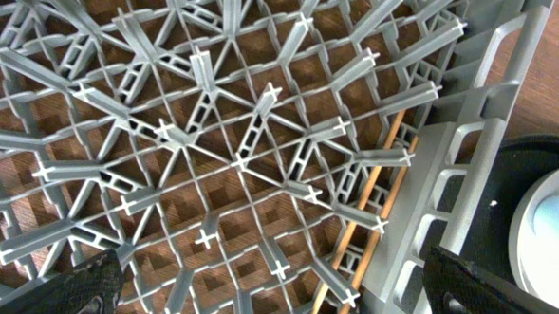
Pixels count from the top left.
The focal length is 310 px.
please estimate depth for the spot at x=299, y=295
Report lengths in centimeters. Round it. Return JSON.
Answer: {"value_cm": 30}
Compute the depth of the spot at x=113, y=309 in camera coordinates. Report lengths in centimeters. Round it. Return JSON.
Answer: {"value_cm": 9}
Does the gap between the lens and the spot at x=87, y=310 exceed 4.2 cm? Return JSON.
Answer: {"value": true}
the spot at x=470, y=30 vs the spot at x=19, y=19, which is further away
Return JSON.
Answer: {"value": "spot at x=470, y=30"}
Which would the camera see as farther away: the spot at x=80, y=25 or the spot at x=448, y=118? Return JSON.
Answer: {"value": "spot at x=448, y=118"}
Between the spot at x=87, y=310 and the spot at x=80, y=25, what's the distance? Report lengths in centimeters. Round it. Return JSON.
Answer: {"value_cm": 24}
Any idea how far the spot at x=299, y=295 is from the spot at x=113, y=309? Report lengths in centimeters. Round it. Return JSON.
Answer: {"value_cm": 23}
Any idea how far the spot at x=19, y=19 is from the spot at x=448, y=118? Report lengths in centimeters. Round it. Return JSON.
Answer: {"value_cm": 38}
